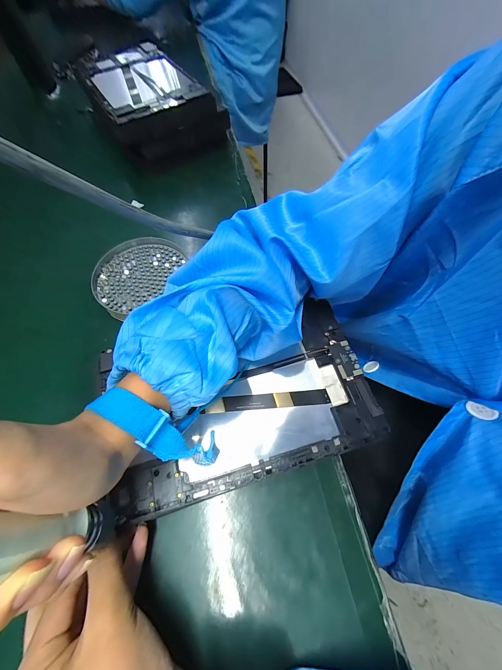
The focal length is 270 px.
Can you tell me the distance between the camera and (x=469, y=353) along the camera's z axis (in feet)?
0.667

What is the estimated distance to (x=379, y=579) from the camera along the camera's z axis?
206mm

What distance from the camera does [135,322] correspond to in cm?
22.4

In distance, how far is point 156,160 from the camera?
0.411 meters

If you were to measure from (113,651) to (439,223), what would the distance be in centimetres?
33.6

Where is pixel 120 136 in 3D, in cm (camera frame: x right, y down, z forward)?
(-18.8, -28.6, 38.3)

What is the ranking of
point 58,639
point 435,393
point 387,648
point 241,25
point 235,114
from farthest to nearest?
point 235,114, point 241,25, point 435,393, point 387,648, point 58,639

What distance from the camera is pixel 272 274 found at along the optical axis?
19.6 centimetres

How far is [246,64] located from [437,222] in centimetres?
103.3

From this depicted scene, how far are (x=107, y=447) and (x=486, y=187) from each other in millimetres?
275

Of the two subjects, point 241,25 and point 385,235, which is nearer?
point 385,235

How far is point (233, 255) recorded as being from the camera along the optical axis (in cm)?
20.9

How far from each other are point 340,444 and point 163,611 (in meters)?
0.180

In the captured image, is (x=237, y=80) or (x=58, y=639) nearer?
(x=58, y=639)

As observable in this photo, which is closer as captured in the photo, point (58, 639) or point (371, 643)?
point (58, 639)

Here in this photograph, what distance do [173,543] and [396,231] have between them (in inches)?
11.97

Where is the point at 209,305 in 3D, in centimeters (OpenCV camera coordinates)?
(-3.0, -2.1, 19.1)

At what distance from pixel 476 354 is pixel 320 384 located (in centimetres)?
12.1

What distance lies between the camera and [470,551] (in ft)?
0.740

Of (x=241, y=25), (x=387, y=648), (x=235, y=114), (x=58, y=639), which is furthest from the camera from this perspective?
(x=235, y=114)

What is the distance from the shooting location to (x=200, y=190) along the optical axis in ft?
1.411

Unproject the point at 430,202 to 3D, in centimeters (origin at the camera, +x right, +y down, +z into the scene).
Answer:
(12.9, -9.5, 19.0)

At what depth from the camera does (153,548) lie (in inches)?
8.36
